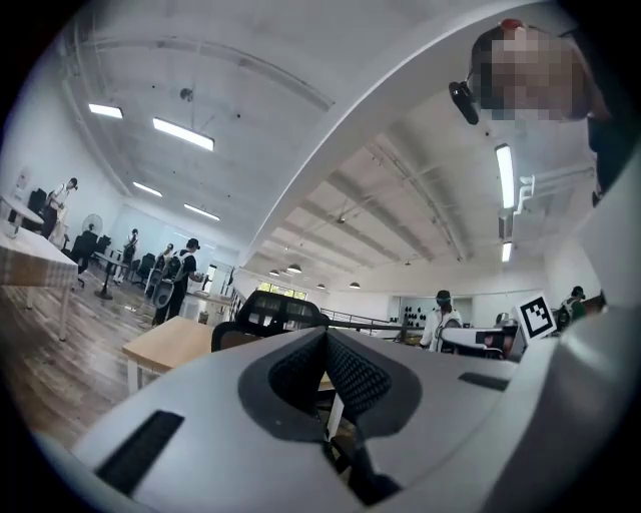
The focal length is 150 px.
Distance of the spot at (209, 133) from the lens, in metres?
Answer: 2.178 m.
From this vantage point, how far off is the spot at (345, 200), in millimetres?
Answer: 3722 mm.
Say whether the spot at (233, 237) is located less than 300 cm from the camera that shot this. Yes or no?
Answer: No.
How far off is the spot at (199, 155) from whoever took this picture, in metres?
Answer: 2.726 m.
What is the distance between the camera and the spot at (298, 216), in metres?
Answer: 4.961 m.
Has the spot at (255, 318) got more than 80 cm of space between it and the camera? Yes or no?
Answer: No.
